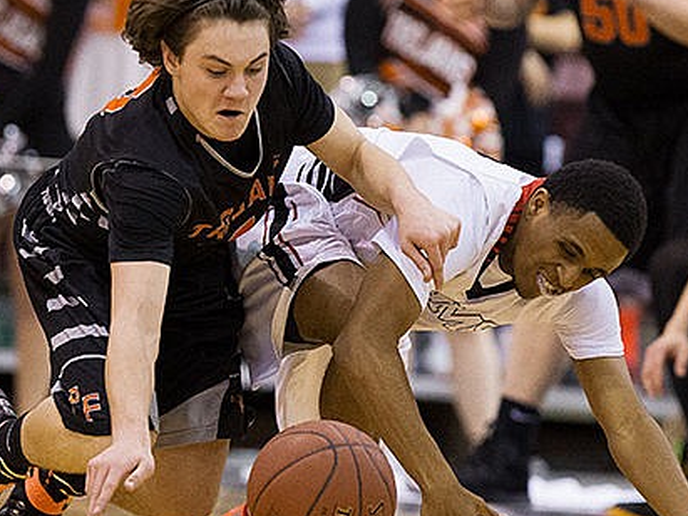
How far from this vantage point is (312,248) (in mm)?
8876

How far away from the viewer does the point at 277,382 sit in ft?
30.1

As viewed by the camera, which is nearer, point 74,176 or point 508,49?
point 74,176

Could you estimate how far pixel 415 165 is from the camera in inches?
337

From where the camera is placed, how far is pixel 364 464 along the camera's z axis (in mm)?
7671

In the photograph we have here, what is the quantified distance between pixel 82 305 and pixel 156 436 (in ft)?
0.99

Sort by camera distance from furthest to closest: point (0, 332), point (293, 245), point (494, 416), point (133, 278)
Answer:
1. point (0, 332)
2. point (494, 416)
3. point (293, 245)
4. point (133, 278)

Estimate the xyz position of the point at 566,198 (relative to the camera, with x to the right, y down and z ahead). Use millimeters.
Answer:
(416, -111, 7799)

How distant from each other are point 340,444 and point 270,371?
1.37m

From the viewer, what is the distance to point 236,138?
7.78 meters

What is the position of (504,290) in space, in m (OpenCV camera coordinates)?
(0.32, 0.07, 8.36)

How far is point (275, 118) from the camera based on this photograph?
8.04m

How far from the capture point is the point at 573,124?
2018 cm

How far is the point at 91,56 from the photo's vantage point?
17117 millimetres

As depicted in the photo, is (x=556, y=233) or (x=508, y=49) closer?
(x=556, y=233)

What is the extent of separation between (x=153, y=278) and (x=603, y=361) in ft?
4.40

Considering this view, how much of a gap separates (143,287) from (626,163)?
5.90 meters

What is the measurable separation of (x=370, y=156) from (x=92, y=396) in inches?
36.0

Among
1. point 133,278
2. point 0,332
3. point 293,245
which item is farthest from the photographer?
point 0,332

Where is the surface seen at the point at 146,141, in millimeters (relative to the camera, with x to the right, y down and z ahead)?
(-366, -216, 7752)

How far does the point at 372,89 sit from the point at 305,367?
6872 millimetres

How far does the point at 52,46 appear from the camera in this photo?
53.1ft

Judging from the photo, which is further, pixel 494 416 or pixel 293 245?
pixel 494 416
